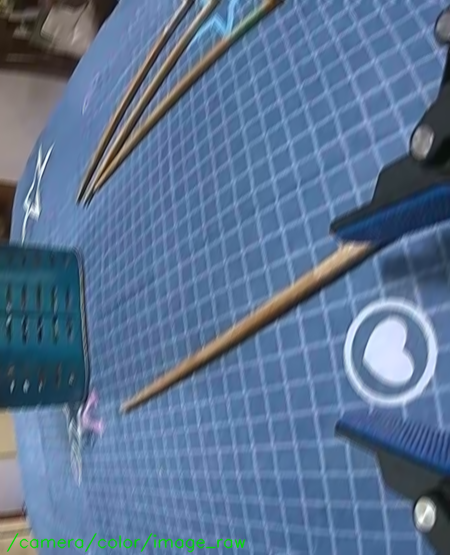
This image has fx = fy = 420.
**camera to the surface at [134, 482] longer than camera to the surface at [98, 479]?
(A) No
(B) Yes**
A

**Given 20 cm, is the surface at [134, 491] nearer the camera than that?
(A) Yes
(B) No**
B

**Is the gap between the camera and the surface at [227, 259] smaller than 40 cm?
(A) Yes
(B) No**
A

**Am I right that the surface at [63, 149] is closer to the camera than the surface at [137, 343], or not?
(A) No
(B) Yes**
A

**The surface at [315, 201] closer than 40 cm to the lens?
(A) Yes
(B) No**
A

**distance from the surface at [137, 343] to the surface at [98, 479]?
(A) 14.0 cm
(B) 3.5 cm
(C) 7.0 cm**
A

